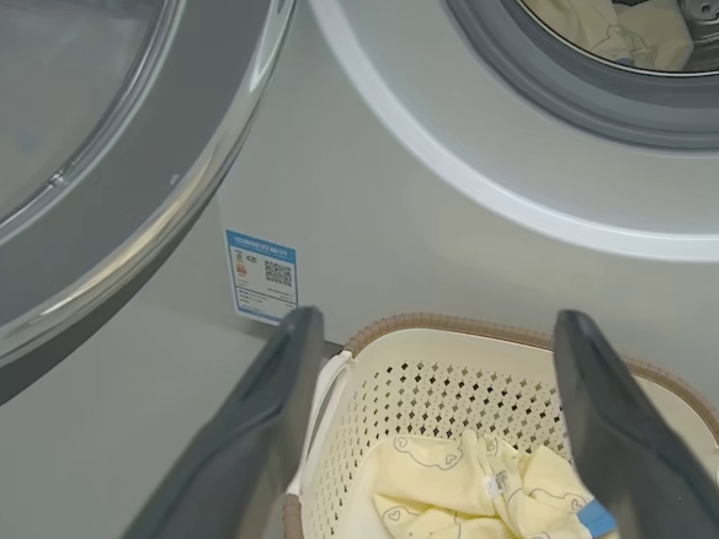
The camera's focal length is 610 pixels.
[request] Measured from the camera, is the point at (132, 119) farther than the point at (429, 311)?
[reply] No.
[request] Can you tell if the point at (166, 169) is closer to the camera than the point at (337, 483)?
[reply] Yes.
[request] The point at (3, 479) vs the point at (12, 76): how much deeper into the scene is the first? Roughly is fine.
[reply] 12 inches.
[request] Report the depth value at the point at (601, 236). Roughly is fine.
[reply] 16 inches.
